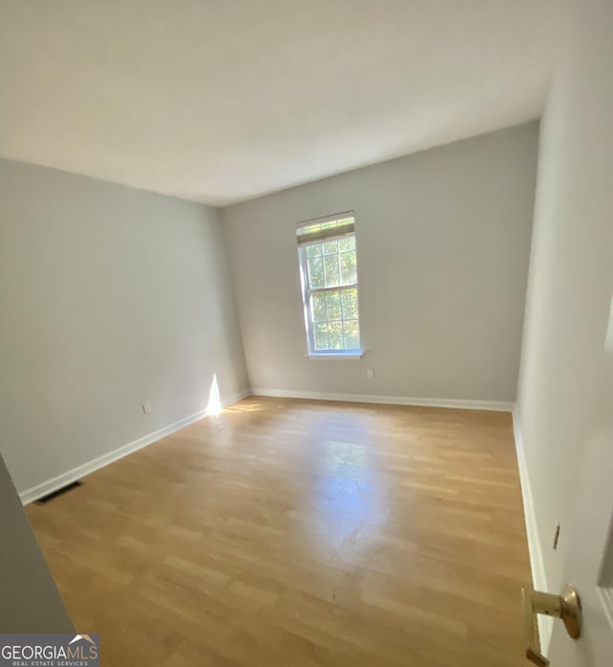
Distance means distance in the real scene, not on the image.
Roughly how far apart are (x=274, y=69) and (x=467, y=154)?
1.92 meters

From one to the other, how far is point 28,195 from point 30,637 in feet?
9.09

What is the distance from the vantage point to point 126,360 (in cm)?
293

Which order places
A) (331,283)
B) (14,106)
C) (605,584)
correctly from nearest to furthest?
(605,584)
(14,106)
(331,283)

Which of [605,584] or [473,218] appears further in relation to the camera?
[473,218]

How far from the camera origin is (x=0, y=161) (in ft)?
7.14

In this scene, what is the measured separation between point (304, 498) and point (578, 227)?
6.61ft

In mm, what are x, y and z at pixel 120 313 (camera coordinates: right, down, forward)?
(-1761, -186, 2877)

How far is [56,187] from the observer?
2465 millimetres

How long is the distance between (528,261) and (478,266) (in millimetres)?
372

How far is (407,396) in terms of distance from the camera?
337 cm

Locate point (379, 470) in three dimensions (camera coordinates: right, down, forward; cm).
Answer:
(55, 102, 227)

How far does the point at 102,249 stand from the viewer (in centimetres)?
276

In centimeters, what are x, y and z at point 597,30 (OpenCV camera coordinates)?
(86, -90, 90)

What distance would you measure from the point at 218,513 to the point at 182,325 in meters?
2.12

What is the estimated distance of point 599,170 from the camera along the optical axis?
2.86 ft

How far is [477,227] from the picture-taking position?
8.98 feet

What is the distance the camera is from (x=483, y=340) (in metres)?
2.91

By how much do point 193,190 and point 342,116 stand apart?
183 cm

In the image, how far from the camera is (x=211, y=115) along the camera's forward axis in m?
1.90

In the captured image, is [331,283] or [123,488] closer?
[123,488]

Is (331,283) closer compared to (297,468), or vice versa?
(297,468)

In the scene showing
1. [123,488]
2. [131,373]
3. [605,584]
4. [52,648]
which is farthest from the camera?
[131,373]
